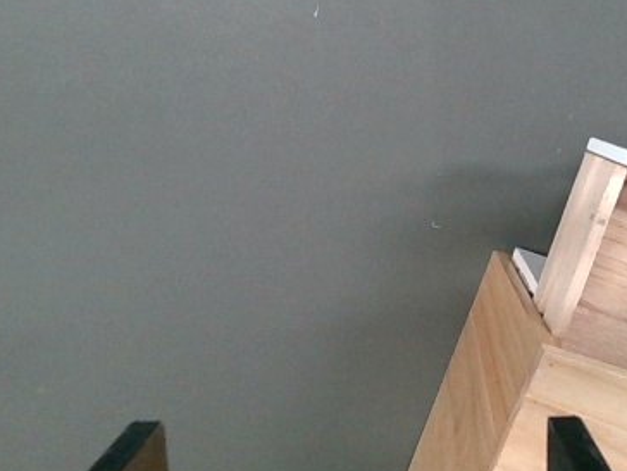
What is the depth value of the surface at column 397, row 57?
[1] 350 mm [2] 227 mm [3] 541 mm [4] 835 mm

[3] 541 mm

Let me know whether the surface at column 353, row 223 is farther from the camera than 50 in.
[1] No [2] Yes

[1] No

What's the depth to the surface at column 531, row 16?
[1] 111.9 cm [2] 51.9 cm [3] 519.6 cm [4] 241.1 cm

[2] 51.9 cm

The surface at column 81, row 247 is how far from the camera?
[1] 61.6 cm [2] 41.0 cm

[1] 61.6 cm

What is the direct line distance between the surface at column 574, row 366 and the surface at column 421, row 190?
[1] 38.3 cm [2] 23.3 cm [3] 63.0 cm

[2] 23.3 cm

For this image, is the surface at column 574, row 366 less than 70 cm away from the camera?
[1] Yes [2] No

[1] Yes

